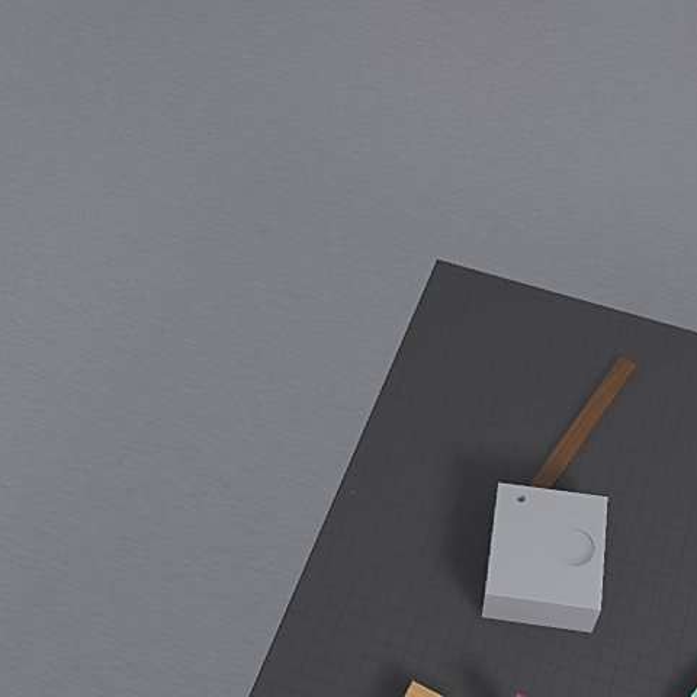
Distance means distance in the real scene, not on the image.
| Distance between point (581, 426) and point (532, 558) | 17.6 cm |
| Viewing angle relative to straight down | 33 degrees |
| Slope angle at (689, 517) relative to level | 0 degrees |
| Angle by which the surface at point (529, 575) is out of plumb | 90 degrees |
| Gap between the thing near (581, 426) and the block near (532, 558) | 0.6 cm |
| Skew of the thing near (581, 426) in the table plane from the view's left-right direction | 53 degrees |
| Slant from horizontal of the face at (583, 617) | 90 degrees |
